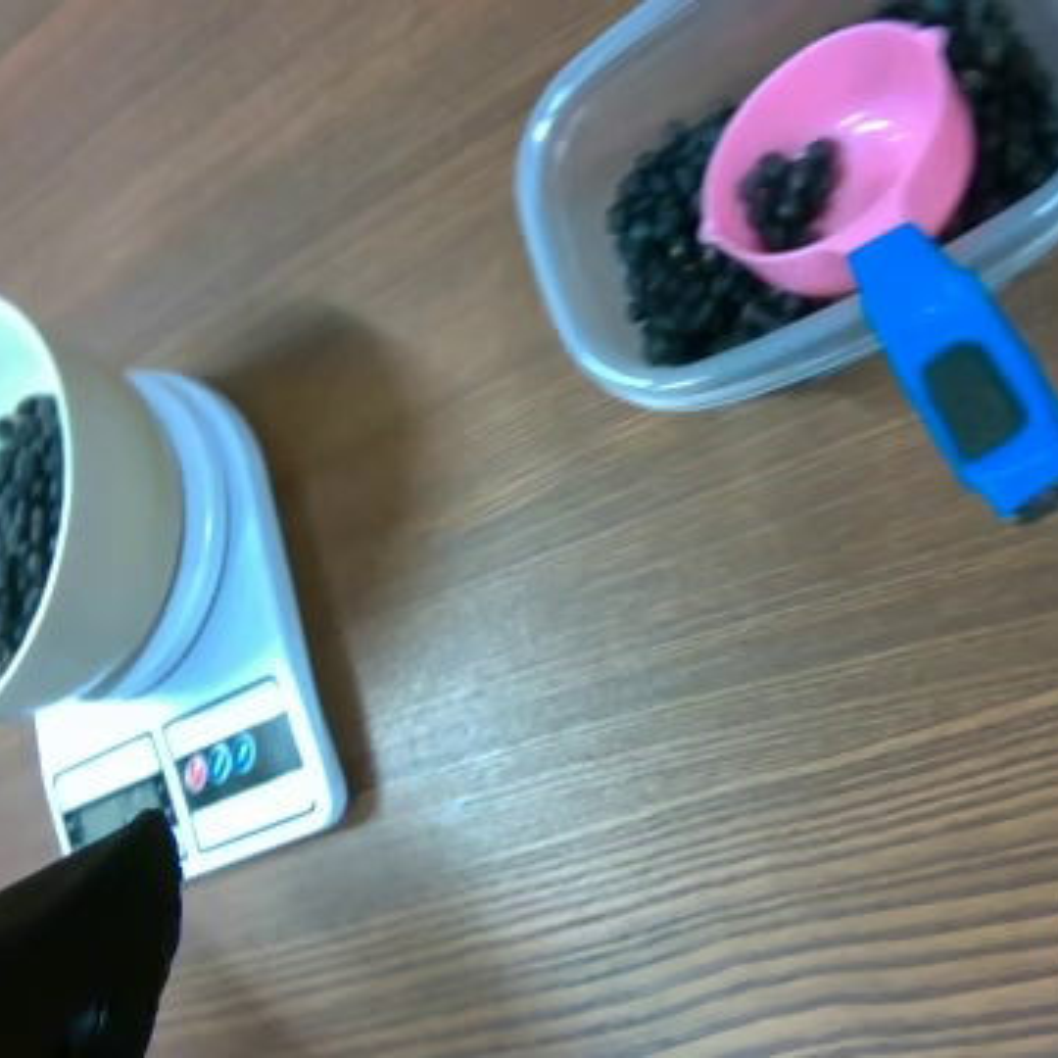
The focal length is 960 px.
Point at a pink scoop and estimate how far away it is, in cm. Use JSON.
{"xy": [865, 89], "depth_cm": 27.9}
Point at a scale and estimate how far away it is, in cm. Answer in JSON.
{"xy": [192, 739], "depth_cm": 38.6}
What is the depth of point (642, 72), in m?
0.283
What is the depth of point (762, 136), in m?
0.288
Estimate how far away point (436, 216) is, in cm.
39.1
